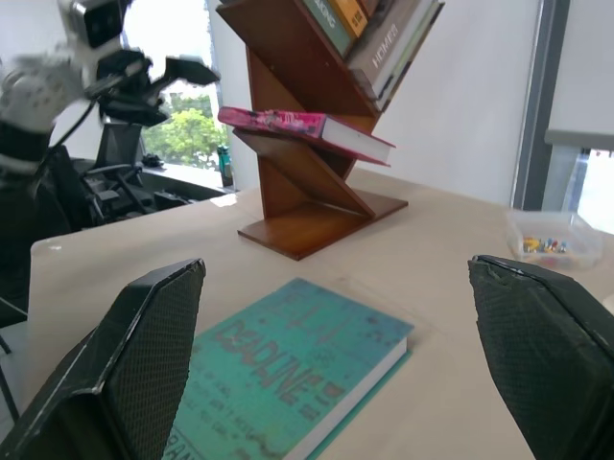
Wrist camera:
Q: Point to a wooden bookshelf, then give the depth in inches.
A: x=317, y=205, 28.0 inches
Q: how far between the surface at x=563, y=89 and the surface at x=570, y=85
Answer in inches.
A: approx. 0.5 inches
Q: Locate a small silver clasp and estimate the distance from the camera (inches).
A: This photo doesn't show any small silver clasp.
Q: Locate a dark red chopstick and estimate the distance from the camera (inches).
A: I'd need a view that shows the dark red chopstick, and this one doesn't.
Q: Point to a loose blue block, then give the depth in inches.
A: This photo doesn't show any loose blue block.
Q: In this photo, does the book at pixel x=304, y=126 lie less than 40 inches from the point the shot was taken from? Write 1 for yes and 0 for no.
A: 1
